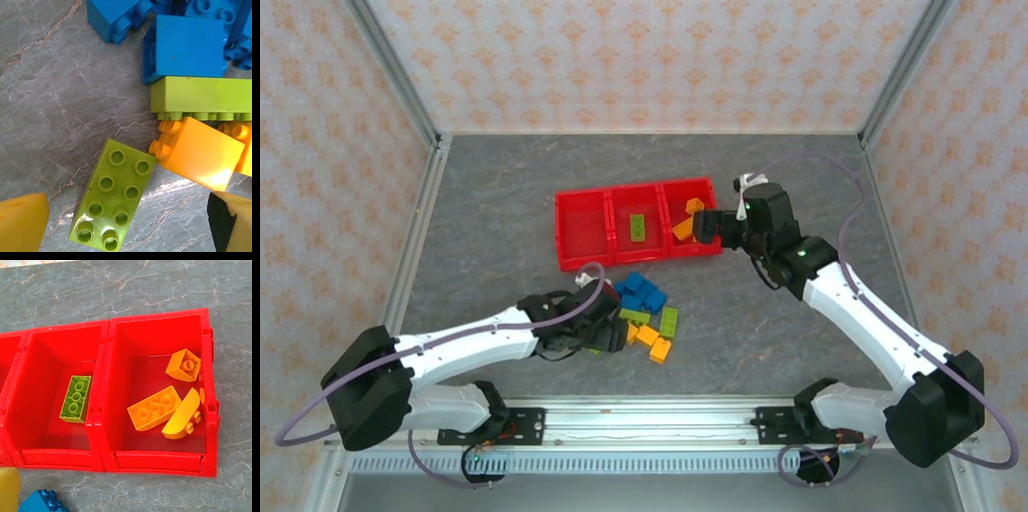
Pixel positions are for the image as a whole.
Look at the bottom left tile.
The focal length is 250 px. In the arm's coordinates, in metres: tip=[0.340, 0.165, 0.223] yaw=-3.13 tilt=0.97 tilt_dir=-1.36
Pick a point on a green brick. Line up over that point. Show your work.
Green brick: at (76, 399)
Spot straight below the gripper: (197, 506)
Error right in the image ≈ -0.152 m
Error up in the image ≈ 0.135 m
Image right, in the arm's axes = (cos(yaw), sin(yaw)) = (cos(-3.13), sin(-3.13)) = (-1.000, -0.012)
Image up, in the arm's axes = (-sin(yaw), cos(yaw)) = (0.012, -1.000)
Move = error right × image right + error up × image up = -0.152 × (-1.000, -0.012) + 0.135 × (0.012, -1.000) = (0.154, -0.133) m
New position = tip + move = (0.340, 0.165) + (0.154, -0.133) = (0.494, 0.032) m
Length of the move = √(0.154² + (-0.133)²) = 0.203 m
Lined up already (within 0.02 m)? 0.203 ≥ 0.02, so no
